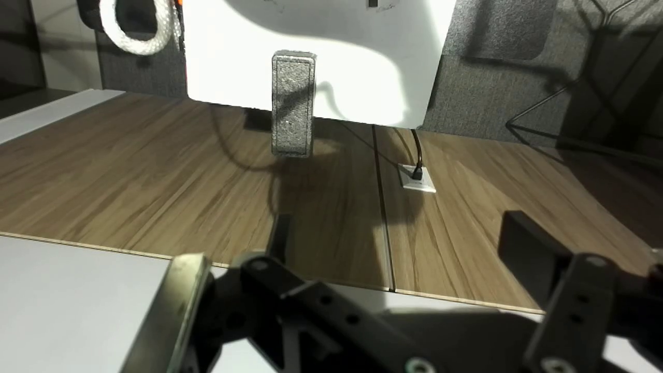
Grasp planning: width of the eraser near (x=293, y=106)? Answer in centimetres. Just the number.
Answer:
4.7
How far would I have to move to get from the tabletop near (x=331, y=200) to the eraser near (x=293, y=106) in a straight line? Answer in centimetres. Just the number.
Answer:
41.2
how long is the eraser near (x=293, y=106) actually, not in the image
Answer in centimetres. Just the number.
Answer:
12.2
